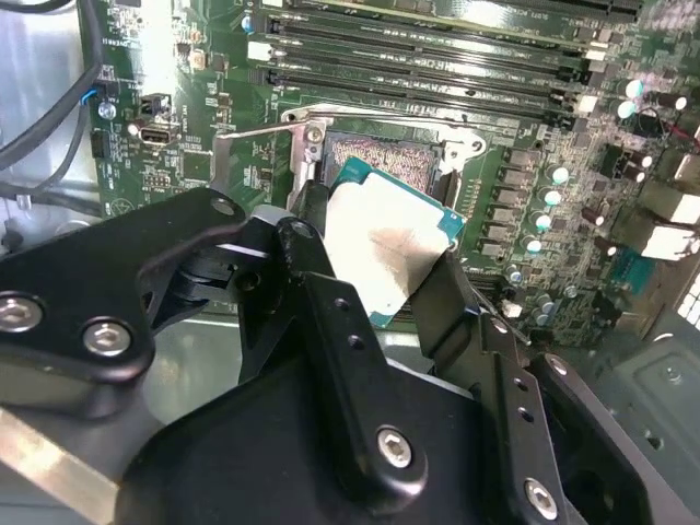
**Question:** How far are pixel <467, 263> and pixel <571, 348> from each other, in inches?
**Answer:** 4.0 in

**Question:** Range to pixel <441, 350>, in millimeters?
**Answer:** 128 mm

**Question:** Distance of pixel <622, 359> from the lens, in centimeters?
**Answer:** 23.4 cm

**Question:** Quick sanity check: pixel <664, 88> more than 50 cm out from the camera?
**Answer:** no

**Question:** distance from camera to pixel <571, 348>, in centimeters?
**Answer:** 28.6 cm

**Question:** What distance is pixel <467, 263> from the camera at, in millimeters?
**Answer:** 253 mm

